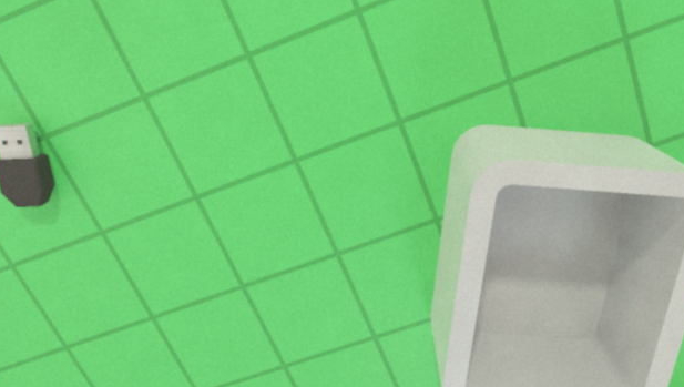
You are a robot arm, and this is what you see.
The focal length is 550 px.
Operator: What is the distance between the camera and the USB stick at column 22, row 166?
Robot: 8 inches.
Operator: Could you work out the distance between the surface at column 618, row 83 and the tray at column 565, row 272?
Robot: 3 inches.
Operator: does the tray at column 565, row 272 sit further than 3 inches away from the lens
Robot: Yes.
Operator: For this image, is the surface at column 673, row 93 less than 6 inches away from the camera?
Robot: No.
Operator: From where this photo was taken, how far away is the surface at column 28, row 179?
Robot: 8 inches.
